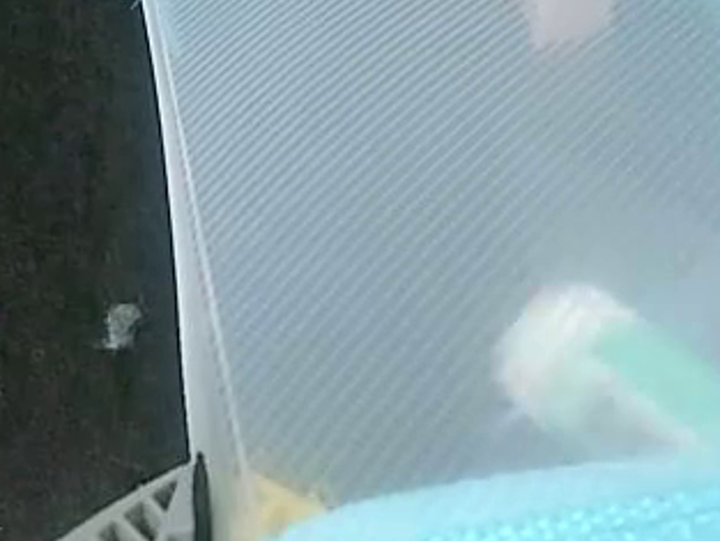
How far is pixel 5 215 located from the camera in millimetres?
294

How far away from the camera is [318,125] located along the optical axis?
0.276 m

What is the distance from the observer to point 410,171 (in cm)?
26.6

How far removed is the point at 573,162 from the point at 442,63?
48 millimetres

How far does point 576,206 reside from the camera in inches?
10.13

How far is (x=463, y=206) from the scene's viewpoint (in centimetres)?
25.9

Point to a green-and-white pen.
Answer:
(640, 394)

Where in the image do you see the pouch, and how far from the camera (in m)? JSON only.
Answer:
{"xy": [530, 196], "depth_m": 0.260}

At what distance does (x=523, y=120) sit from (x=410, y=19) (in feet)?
0.157

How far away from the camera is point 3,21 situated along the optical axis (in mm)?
308

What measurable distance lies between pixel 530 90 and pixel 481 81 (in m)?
0.013

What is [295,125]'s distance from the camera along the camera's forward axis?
277 millimetres

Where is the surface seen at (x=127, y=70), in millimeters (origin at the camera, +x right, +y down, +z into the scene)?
(-66, -57, 302)

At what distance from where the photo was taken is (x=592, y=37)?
28.9cm

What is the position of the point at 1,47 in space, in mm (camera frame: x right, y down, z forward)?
(-104, -64, 306)
